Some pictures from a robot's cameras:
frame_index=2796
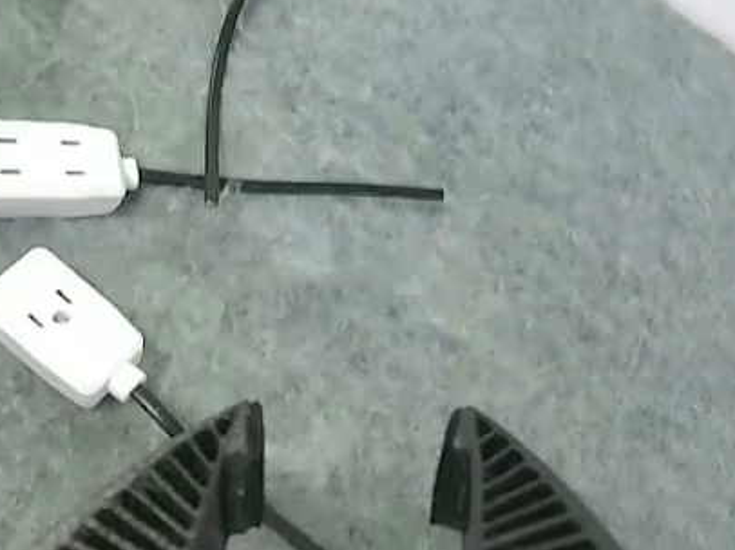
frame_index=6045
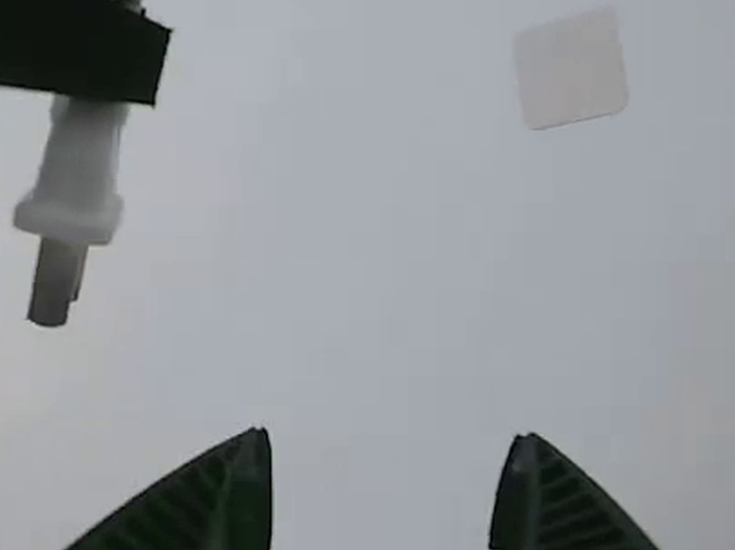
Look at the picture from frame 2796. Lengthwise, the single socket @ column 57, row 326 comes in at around 2.2 inches.
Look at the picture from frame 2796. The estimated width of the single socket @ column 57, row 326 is 1.3 inches.
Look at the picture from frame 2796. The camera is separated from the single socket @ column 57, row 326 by 10.2 inches.
